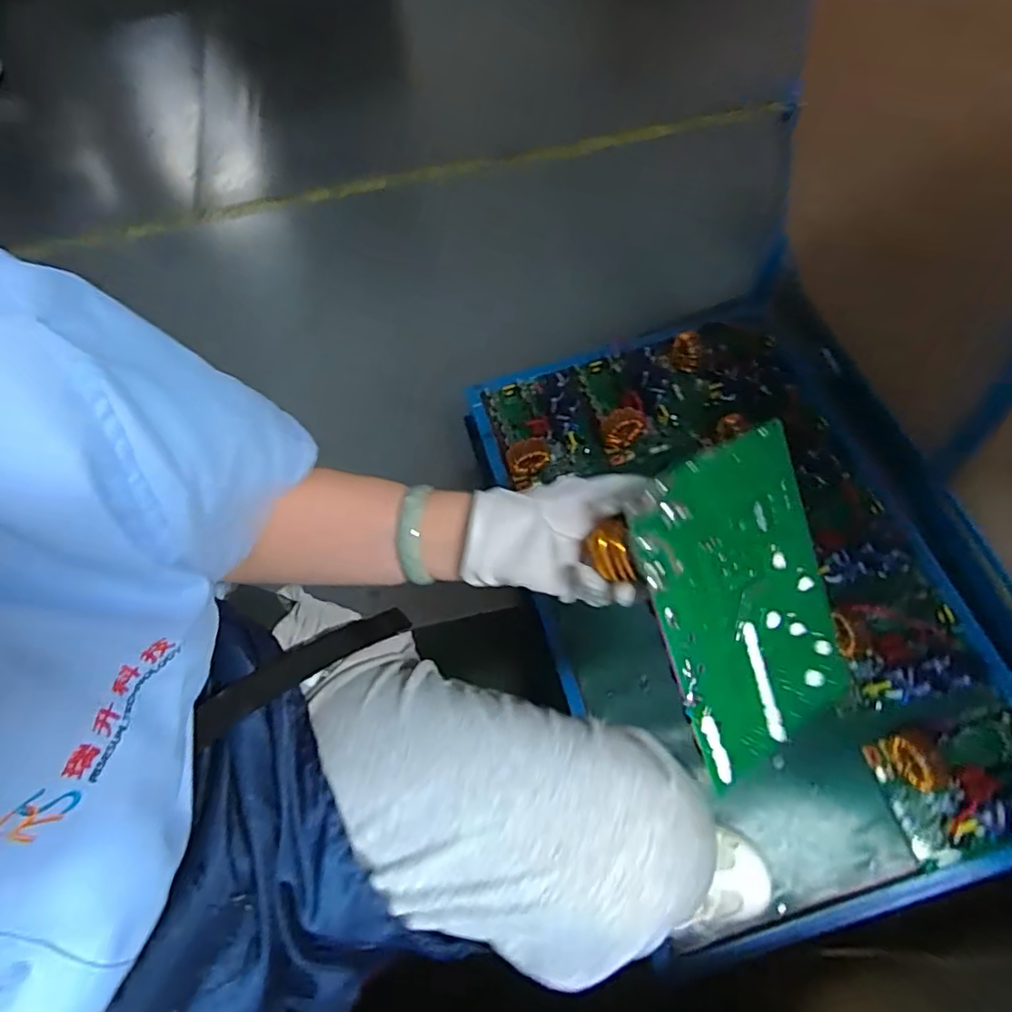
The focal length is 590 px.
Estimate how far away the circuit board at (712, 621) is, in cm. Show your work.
Edge pixels: (673, 469), (814, 721)
Real size ≈ 18.9 cm
Apparent size = √((814 − 673)² + (721 − 469)²) = 289 px
Distance = focal length × real size / apparent size = 590 × 18.9 / 289 = 38.6 cm
